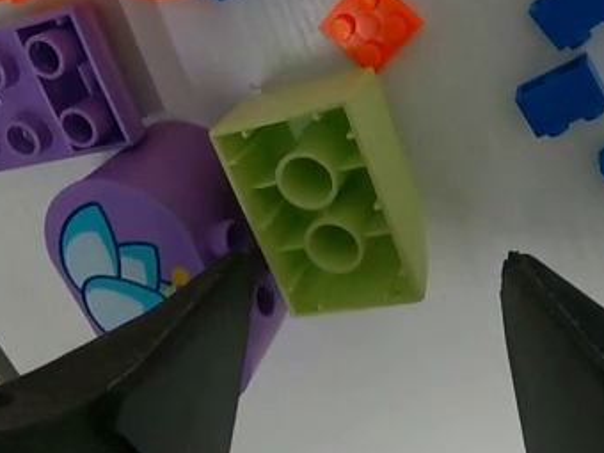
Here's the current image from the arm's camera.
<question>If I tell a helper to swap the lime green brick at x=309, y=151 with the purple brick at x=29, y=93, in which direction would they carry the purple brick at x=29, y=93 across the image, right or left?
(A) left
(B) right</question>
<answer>B</answer>
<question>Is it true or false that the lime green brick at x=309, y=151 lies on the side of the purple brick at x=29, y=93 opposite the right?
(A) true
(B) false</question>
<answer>B</answer>
